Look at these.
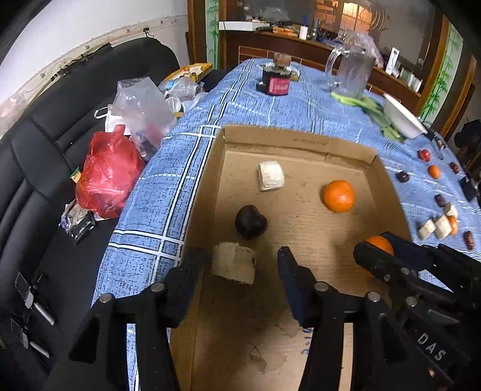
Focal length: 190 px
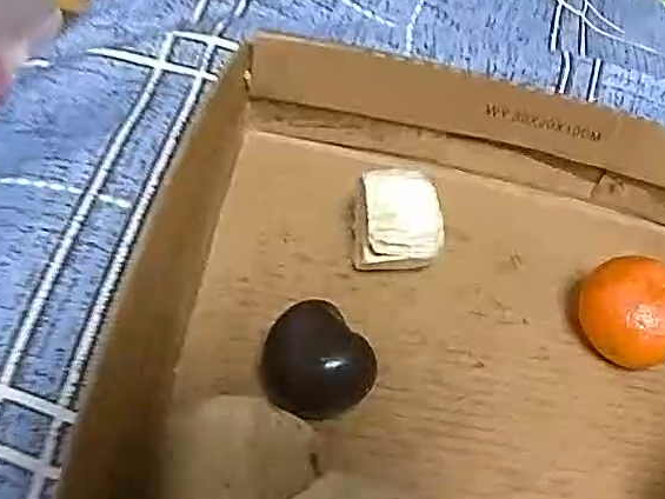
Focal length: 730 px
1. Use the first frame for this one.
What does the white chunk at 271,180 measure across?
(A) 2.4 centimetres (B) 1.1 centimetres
A
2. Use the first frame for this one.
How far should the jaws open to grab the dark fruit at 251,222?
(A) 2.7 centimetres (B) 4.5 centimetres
A
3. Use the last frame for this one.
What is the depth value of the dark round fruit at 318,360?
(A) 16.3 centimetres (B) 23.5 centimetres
A
